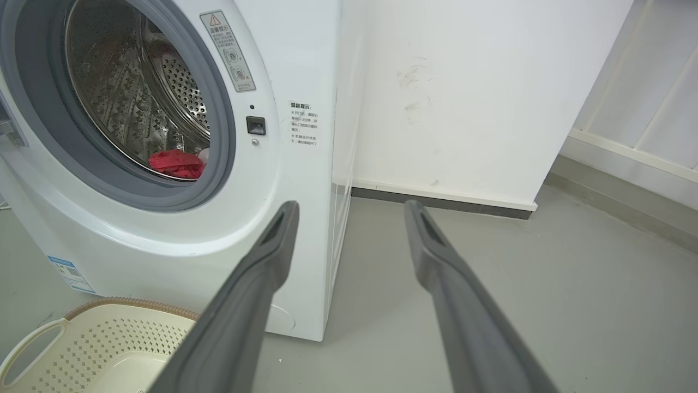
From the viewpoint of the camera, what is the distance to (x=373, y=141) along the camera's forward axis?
3.079ft

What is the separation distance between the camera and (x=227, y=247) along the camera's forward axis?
16.83 inches

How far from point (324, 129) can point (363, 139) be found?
2.121 ft

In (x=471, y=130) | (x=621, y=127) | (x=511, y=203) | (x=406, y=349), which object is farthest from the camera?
(x=621, y=127)

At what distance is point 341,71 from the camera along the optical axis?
0.290 meters

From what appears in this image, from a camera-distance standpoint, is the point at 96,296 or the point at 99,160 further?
the point at 96,296

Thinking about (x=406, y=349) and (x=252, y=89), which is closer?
(x=252, y=89)

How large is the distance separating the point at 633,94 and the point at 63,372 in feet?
6.320

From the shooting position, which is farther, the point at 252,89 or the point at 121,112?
the point at 121,112

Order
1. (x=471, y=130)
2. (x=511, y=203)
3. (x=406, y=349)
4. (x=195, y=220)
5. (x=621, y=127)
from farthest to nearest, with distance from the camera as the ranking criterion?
(x=621, y=127) > (x=511, y=203) > (x=471, y=130) > (x=406, y=349) > (x=195, y=220)

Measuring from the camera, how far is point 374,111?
88.1cm

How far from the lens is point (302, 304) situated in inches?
19.39

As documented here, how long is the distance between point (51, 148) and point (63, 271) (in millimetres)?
334

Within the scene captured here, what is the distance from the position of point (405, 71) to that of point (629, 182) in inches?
49.19

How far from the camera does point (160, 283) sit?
0.516m

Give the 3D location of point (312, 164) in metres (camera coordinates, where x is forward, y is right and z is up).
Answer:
(0.325, -0.042, 0.035)

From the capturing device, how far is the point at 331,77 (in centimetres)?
27.0

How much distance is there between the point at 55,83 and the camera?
39.9 cm

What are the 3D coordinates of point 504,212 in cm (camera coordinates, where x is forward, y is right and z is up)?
(100.6, 59.9, -7.6)

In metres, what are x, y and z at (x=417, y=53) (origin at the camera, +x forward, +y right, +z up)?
(0.774, 0.207, 0.403)

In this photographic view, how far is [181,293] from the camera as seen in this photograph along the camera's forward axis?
52.6 cm

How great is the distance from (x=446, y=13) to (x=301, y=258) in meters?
0.736

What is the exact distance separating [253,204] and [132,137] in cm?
45.1
